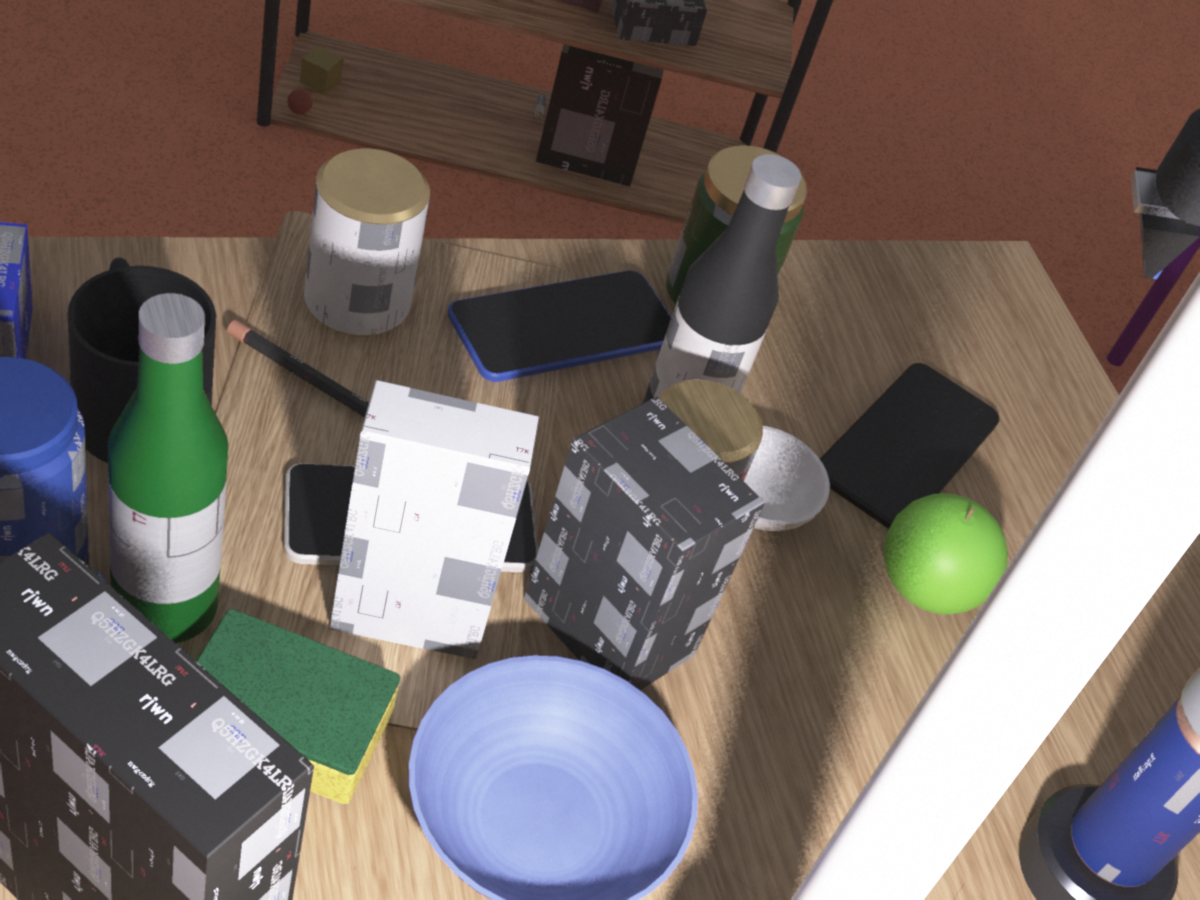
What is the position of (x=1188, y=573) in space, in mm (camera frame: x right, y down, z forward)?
(415, 87, 1111)

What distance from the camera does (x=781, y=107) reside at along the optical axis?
2.341 metres

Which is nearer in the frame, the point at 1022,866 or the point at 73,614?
the point at 73,614

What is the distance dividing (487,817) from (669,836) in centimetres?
10.0

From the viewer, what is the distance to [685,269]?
45.24 inches

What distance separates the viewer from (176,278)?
0.960 metres

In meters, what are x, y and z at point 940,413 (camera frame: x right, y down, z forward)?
(0.249, -0.027, 1.153)

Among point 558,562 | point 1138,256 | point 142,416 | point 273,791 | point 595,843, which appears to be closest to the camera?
point 273,791

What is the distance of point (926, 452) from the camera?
1123mm

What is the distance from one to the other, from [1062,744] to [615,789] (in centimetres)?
29.9

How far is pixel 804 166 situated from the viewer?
106.49 inches

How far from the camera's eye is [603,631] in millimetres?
912

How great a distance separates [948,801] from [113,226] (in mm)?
1916

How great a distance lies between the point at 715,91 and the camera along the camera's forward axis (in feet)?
9.174

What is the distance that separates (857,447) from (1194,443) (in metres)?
0.653

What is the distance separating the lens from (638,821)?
0.868 metres

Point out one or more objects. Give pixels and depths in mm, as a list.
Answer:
- box [640, 544]: 849 mm
- pencil [298, 367]: 1041 mm

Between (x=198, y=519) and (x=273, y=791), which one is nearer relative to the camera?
(x=273, y=791)
